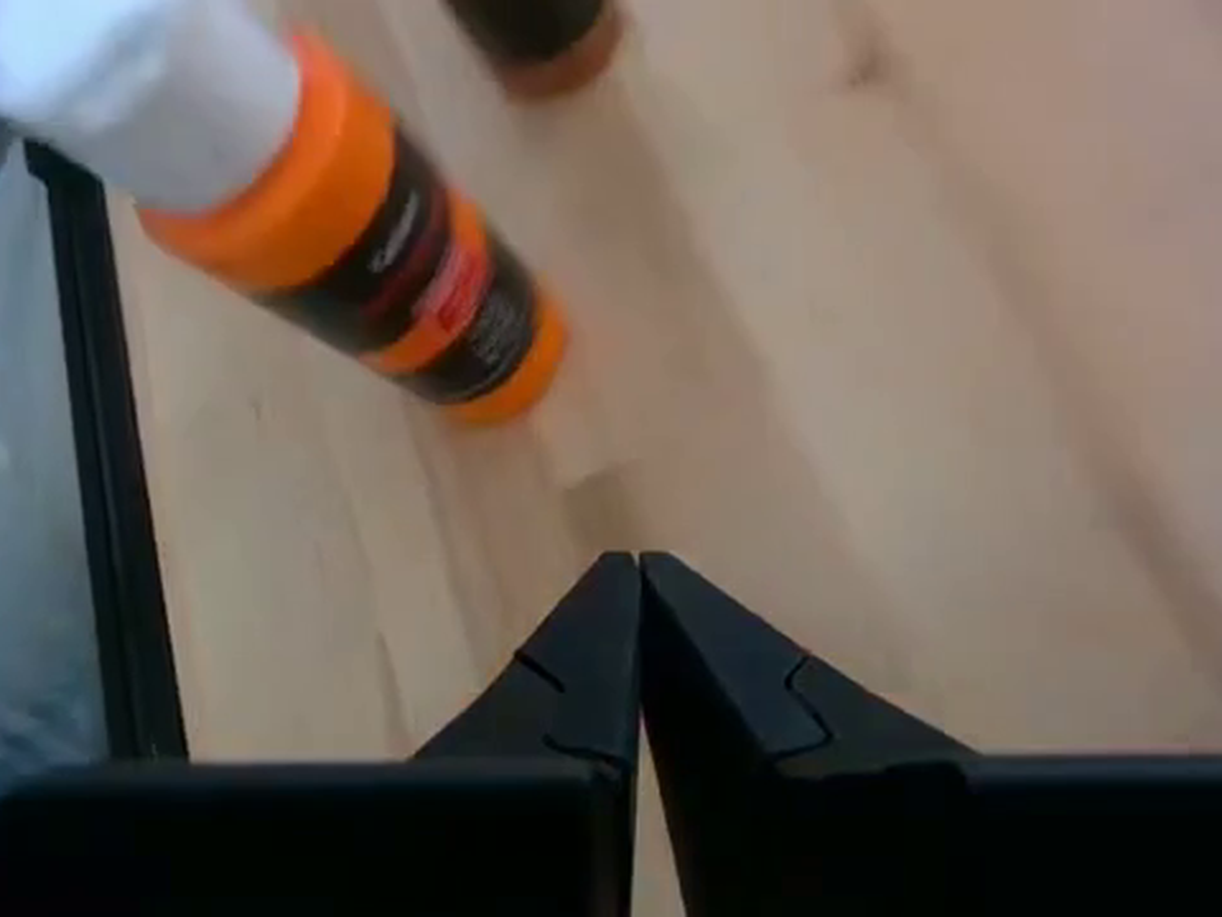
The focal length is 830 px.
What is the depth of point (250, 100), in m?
0.095
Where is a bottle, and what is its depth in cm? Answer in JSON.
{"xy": [225, 118], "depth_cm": 9.3}
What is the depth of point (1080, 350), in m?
0.134
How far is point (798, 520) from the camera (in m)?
0.145
